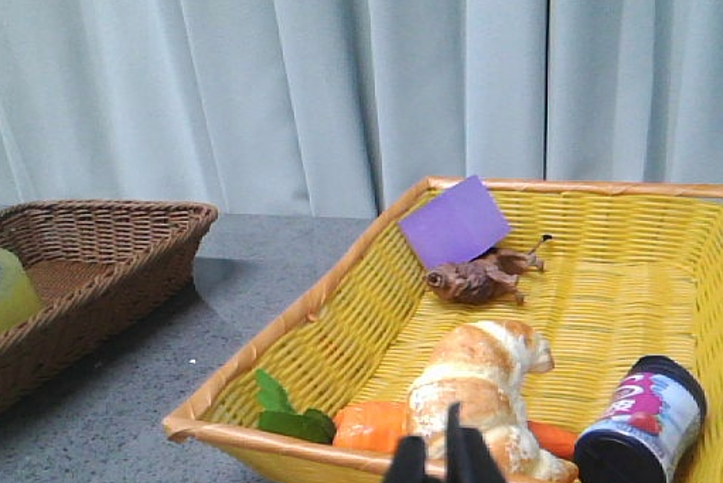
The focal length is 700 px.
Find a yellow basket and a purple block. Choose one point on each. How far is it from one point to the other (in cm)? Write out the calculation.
Yellow basket: pixel (657, 268), depth ≈ 59.1 cm
Purple block: pixel (463, 223), depth ≈ 56.5 cm
Gap across the image ≈ 16.9 cm
Depth gap = 59.1 - 56.5 = 2.6 cm
Straight-line distance = sqrt(gap across the image^2 + depth gap^2) = sqrt(16.9^2 + 2.6^2) = 17.1 cm
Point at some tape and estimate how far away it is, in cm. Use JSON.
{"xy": [10, 300], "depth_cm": 50.3}
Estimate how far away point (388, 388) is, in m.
0.471
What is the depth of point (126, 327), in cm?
58.3
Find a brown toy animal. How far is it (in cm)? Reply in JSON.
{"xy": [476, 282], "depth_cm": 54.1}
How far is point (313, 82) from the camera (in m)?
0.754
